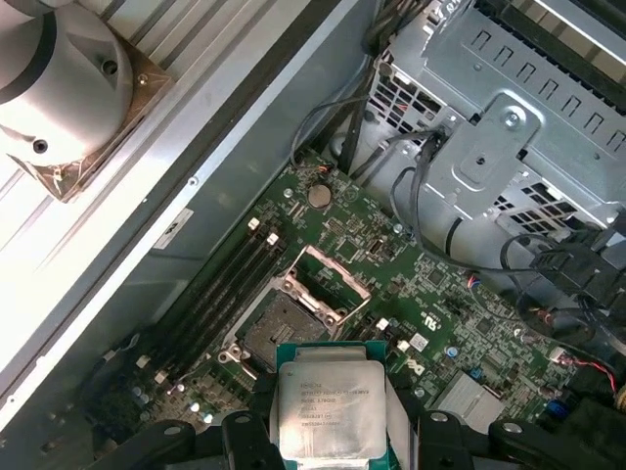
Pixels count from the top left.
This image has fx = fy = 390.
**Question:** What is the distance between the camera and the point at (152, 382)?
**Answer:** It's roughly 333 millimeters from the lens.

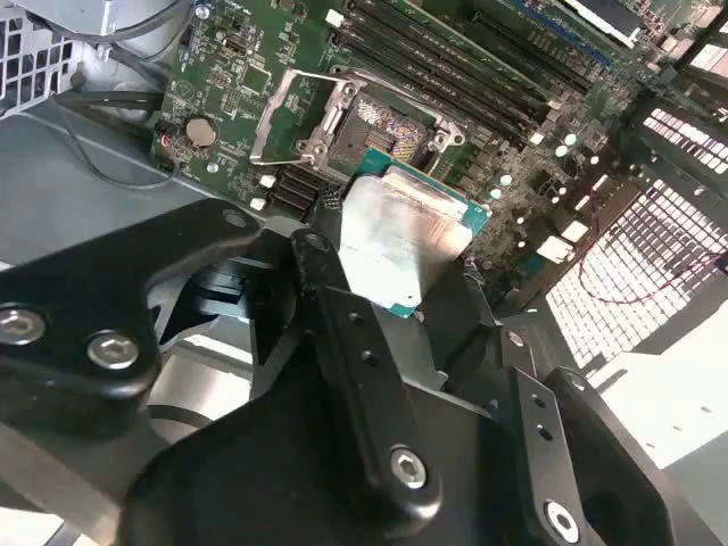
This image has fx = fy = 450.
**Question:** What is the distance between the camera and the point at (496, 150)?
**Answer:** It's roughly 318 millimeters from the lens.

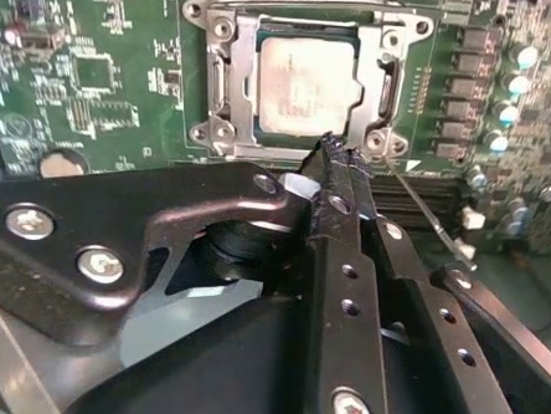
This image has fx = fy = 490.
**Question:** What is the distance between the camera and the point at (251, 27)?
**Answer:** It's roughly 197 millimeters from the lens.

